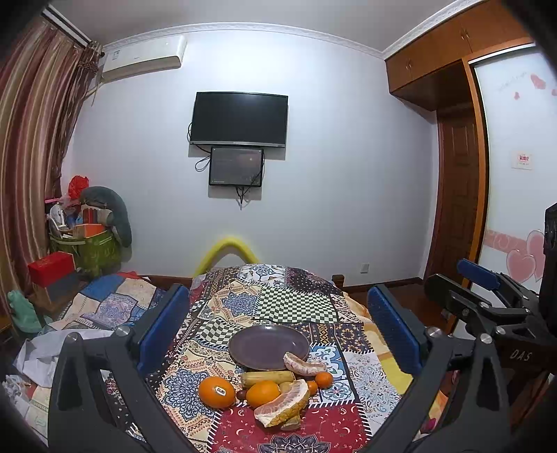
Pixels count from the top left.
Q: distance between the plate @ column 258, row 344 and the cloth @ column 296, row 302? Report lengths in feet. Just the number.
1
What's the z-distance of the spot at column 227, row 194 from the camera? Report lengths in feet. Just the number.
5
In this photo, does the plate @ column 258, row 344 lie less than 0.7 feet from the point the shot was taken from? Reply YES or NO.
NO.
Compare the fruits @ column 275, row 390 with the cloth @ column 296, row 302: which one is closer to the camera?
fruits
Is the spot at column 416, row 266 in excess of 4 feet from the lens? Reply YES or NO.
YES.
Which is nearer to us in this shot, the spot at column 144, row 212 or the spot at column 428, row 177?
spot at column 144, row 212
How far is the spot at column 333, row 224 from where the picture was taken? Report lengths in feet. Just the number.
6
